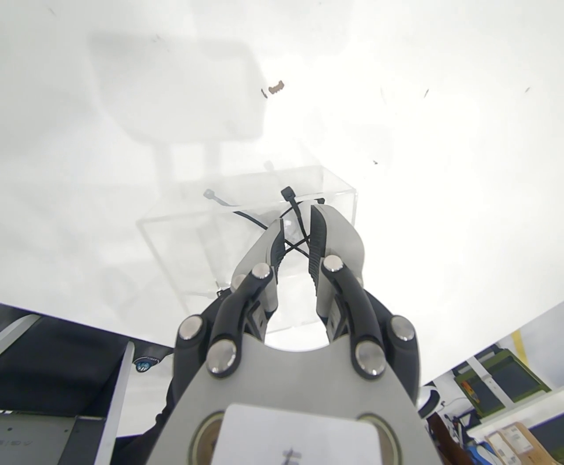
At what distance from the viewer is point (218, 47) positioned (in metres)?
0.089

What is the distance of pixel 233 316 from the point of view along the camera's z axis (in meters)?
0.069

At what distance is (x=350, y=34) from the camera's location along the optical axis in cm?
9.6

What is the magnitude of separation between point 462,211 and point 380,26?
0.156 metres

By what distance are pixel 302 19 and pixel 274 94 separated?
3.2cm

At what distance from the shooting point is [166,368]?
3.918 ft

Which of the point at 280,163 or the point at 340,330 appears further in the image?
the point at 280,163

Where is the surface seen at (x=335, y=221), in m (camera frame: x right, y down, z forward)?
(0.019, 0.002, 0.105)

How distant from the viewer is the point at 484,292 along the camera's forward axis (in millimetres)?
249

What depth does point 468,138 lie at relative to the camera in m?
0.137

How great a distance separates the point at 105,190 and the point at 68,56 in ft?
0.197

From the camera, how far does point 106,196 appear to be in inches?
4.29

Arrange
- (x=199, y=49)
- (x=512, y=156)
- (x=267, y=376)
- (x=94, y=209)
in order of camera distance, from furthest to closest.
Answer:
(x=512, y=156)
(x=94, y=209)
(x=199, y=49)
(x=267, y=376)

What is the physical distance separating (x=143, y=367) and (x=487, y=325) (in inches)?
34.90

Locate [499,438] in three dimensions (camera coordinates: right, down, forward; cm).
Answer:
(121.7, 134.4, 116.6)

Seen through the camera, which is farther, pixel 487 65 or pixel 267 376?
pixel 487 65

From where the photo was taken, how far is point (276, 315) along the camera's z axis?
191mm

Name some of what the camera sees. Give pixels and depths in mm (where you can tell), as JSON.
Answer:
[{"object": "clear box", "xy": [339, 187]}, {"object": "small brown scrap", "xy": [277, 87], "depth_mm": 100}, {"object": "black zip tie", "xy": [288, 193]}]
